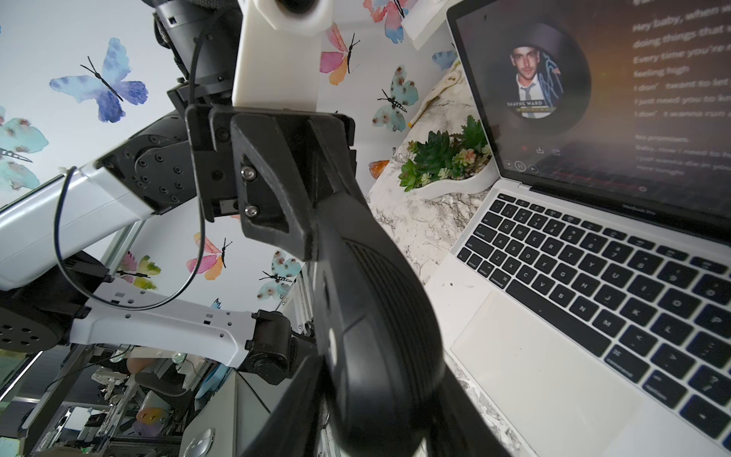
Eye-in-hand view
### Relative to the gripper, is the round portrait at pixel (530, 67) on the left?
No

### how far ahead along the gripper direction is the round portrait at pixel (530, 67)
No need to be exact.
0.19 m

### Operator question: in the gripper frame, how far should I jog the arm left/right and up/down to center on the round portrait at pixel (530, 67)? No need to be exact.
0.13 m right; 0.10 m up

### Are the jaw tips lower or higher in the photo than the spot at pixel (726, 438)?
Higher

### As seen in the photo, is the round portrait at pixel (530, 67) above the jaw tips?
Yes

